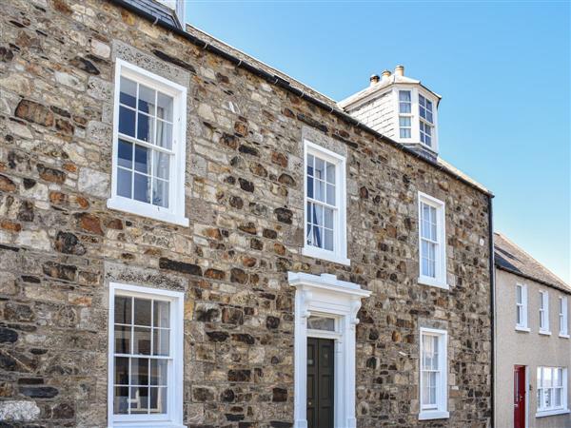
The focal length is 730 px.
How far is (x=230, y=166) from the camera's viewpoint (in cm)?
1090

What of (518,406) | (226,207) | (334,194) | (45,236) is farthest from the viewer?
(518,406)

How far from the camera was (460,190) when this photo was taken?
17250mm

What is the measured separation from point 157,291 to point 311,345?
360cm

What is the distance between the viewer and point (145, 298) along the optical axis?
373 inches

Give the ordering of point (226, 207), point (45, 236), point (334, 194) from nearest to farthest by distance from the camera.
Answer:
point (45, 236)
point (226, 207)
point (334, 194)

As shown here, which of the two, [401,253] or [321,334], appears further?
[401,253]

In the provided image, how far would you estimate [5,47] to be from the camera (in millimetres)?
8344

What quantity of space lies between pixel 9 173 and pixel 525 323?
53.4 ft

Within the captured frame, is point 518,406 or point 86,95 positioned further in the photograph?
point 518,406

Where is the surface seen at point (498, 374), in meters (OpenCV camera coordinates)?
(5.38, 4.06, 18.48)

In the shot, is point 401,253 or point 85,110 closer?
point 85,110

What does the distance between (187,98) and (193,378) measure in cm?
390

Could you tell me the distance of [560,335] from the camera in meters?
22.9

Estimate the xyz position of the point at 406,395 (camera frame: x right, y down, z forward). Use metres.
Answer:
(2.35, 3.51, 14.13)

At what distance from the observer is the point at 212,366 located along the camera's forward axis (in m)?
10.1

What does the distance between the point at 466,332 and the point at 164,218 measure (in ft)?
31.2

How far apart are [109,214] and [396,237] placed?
6944 mm

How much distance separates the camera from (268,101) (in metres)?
11.8

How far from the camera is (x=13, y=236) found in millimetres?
8141

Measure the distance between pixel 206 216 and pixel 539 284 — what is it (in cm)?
1458

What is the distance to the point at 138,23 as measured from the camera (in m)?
9.91

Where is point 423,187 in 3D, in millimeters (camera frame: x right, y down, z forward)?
(2955, -562, 15695)
